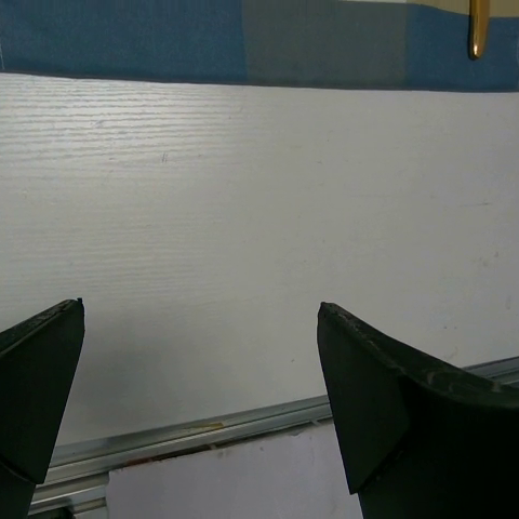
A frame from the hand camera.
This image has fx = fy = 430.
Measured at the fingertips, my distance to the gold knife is 389 mm.
